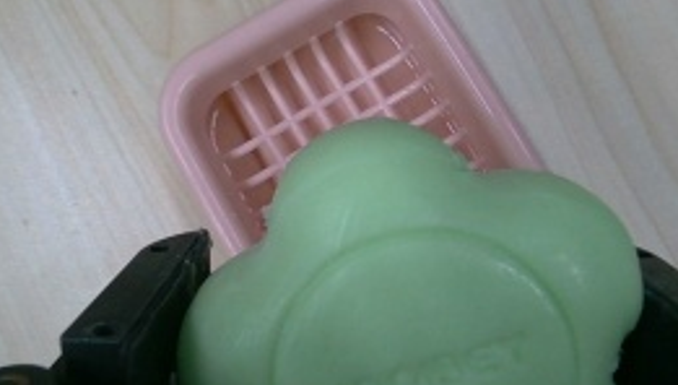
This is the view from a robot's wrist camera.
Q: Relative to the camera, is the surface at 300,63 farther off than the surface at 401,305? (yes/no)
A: Yes
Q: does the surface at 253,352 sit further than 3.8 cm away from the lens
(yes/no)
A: Yes
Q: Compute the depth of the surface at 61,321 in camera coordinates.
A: Maybe 18.1 cm.
